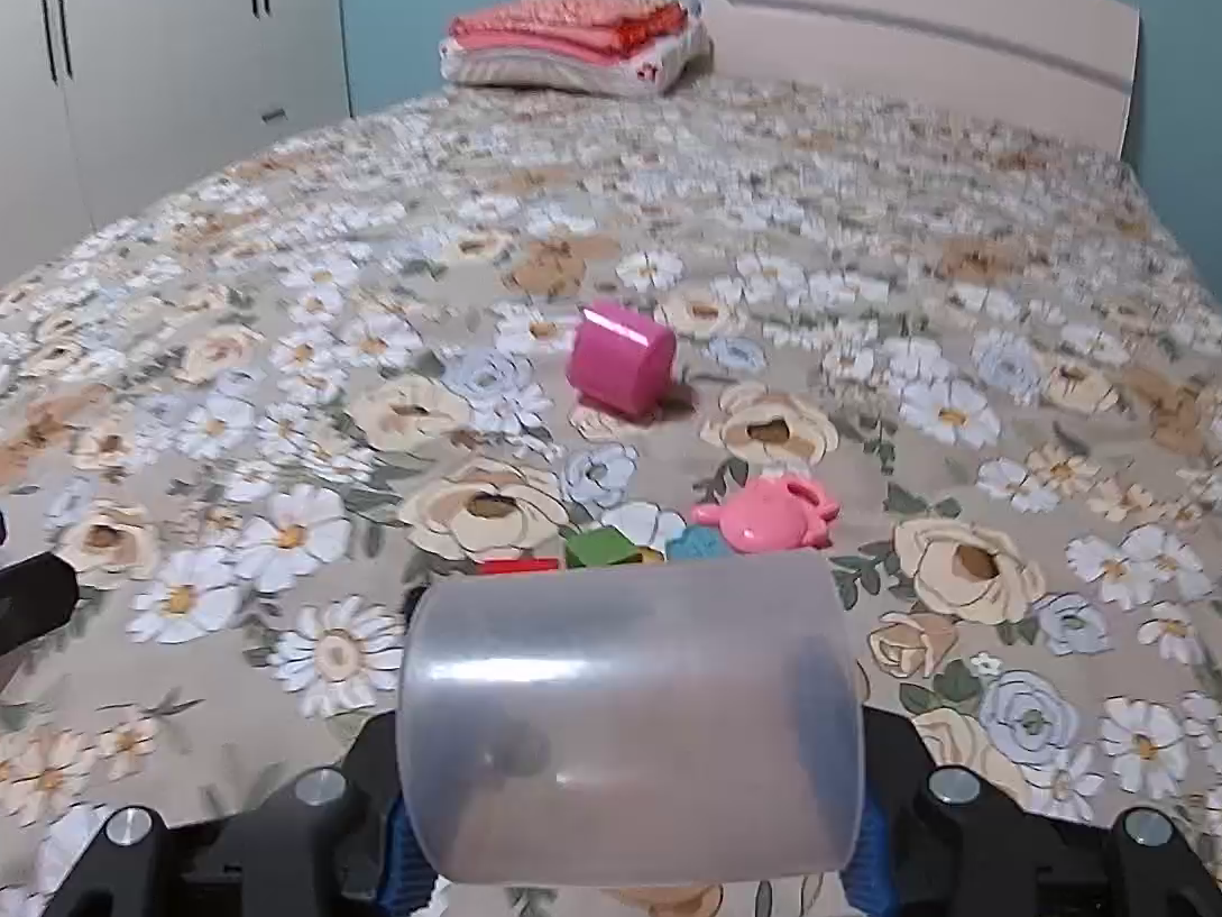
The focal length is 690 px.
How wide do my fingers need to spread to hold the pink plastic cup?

about 6.7 cm

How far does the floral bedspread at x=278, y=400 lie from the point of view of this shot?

about 46.3 cm

